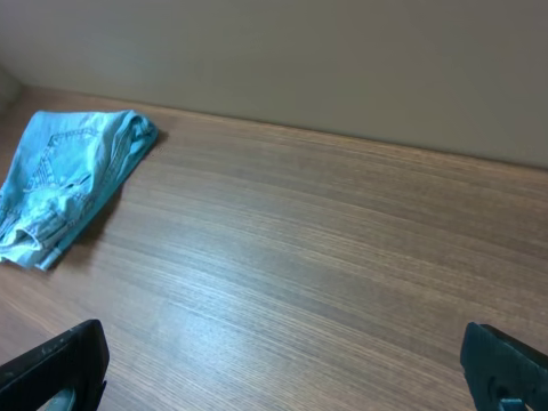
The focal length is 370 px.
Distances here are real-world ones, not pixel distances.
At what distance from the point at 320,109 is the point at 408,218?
17.4 centimetres

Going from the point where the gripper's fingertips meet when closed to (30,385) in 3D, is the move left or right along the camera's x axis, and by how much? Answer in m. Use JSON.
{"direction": "left", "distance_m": 0.049}

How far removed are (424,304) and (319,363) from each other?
0.119 m

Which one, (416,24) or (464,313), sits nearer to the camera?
(416,24)

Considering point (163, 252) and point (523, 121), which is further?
point (163, 252)

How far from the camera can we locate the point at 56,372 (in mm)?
76

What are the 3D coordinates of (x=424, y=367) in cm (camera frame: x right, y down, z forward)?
(13.8, 14.9, 33.3)

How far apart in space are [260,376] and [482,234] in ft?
0.886

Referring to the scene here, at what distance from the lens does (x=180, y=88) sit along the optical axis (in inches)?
22.30

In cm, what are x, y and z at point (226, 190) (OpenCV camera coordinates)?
(-6.4, -2.1, 50.9)

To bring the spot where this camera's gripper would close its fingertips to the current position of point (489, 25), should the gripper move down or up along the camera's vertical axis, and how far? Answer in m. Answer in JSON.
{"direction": "up", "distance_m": 0.174}

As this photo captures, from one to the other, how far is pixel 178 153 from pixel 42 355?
20.57 inches

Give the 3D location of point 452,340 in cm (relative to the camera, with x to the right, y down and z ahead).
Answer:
(16.7, 12.6, 33.6)

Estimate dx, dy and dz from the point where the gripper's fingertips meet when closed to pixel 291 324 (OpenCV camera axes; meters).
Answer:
(0.015, 0.091, 0.296)

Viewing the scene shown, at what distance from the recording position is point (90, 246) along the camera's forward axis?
0.535 meters

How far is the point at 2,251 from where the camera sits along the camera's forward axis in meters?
0.536

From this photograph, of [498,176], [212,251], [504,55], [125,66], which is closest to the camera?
[504,55]

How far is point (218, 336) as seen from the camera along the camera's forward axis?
41.0cm

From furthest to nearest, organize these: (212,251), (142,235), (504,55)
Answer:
(142,235) > (212,251) > (504,55)

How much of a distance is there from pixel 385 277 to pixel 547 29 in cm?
25.5

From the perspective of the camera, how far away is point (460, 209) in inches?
15.52

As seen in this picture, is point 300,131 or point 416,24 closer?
point 416,24

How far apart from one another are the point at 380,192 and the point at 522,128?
157 mm

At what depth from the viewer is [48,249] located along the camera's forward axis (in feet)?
1.733

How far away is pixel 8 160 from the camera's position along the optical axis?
2.322 ft

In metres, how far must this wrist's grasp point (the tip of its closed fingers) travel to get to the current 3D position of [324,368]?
0.296

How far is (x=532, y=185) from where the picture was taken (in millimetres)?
382
